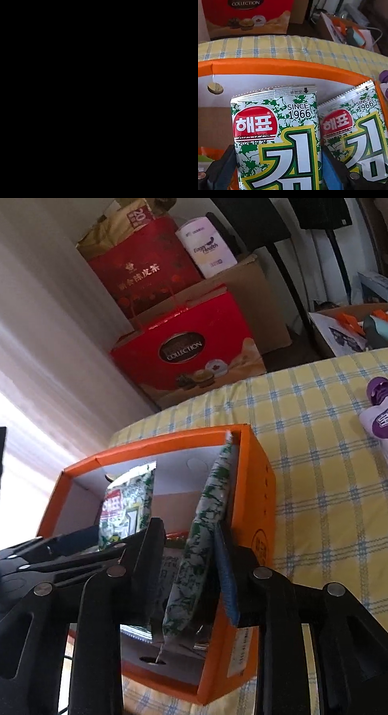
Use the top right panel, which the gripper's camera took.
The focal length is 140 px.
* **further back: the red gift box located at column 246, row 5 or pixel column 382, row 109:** the red gift box located at column 246, row 5
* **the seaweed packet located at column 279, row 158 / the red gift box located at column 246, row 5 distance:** 48.0 cm
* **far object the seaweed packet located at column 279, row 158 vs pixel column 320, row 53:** pixel column 320, row 53
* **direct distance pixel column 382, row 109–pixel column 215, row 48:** 26.9 cm
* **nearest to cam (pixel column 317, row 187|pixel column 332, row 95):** pixel column 317, row 187
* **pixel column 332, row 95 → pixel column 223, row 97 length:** 13.2 cm
